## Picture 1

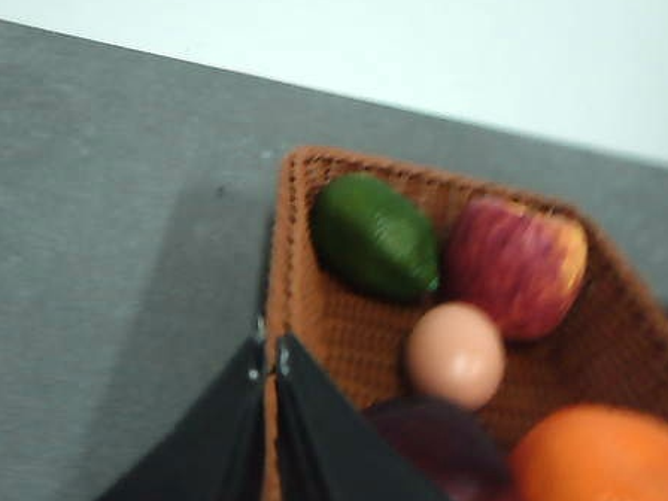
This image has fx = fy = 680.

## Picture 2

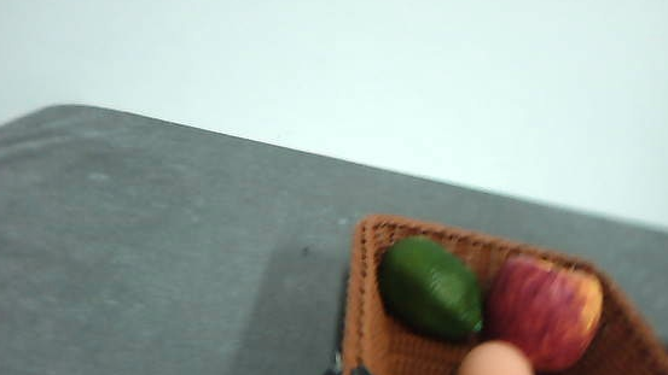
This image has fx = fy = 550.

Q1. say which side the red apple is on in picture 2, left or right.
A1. right

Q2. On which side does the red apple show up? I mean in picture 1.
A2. right

